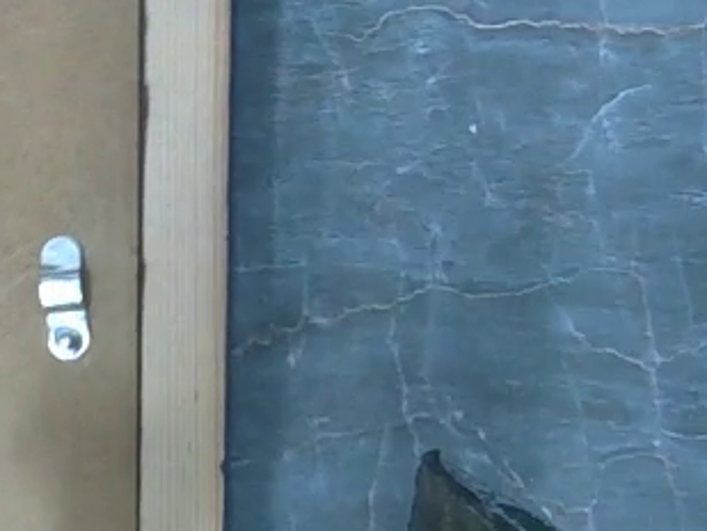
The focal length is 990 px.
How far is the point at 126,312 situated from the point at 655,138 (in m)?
0.10

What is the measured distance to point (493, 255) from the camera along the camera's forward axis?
19.7cm

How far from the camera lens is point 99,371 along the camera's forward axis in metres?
0.19

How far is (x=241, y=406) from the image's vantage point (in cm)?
19.2

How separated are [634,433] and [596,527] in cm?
1.9

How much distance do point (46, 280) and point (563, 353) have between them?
10.0 cm

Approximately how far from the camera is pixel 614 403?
196 millimetres

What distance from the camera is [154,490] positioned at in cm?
18.1

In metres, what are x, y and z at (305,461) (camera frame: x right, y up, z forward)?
(-0.009, -0.038, 0.191)

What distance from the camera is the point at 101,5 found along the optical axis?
7.63 inches

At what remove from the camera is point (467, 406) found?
0.637ft

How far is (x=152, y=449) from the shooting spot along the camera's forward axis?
182 millimetres

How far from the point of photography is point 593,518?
0.19m

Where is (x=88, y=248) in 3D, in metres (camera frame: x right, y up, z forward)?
(-0.052, 0.004, 0.189)

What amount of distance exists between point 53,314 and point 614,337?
4.20 inches

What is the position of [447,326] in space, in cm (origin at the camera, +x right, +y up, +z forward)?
(1.7, -1.2, 19.5)

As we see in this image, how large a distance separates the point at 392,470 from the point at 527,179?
6.0 cm

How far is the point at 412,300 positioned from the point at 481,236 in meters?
0.02
